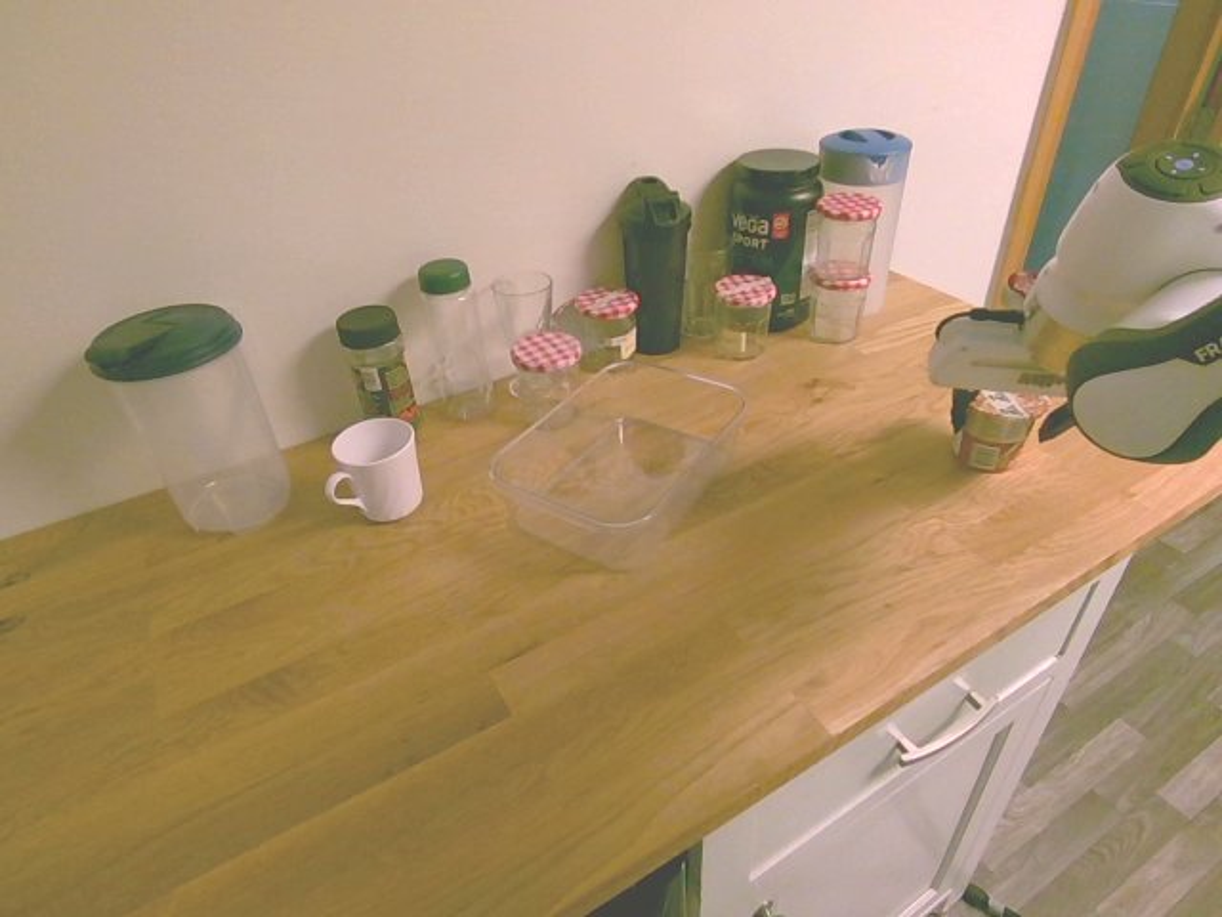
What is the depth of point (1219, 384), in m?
0.432
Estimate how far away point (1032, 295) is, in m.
0.609
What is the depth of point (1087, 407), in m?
0.504
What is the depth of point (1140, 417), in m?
0.473
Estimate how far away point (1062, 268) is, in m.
0.558
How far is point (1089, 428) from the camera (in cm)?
51.3
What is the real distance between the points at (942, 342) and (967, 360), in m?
0.026
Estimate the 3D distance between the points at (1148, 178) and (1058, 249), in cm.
8.1
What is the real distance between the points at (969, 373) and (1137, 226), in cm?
20.8
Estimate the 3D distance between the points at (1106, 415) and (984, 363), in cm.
19.3
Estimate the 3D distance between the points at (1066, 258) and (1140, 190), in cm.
7.2
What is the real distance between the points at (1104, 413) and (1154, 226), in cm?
12.4
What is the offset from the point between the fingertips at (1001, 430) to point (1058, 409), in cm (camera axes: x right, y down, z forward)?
3.5, -1.9, -4.2
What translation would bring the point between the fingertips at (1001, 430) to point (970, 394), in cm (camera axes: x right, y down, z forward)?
-6.2, -3.3, -6.3
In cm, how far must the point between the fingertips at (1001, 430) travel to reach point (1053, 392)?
10.6
